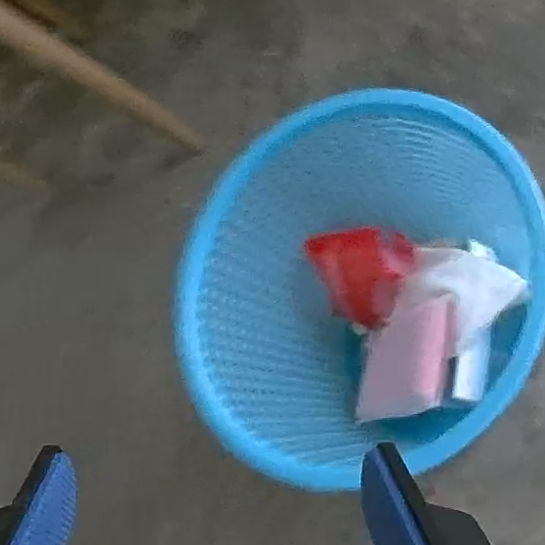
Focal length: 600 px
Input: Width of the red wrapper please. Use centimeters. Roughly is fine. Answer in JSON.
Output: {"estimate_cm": 8}
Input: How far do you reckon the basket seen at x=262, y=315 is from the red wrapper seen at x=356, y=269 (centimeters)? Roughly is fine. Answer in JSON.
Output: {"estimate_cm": 9}
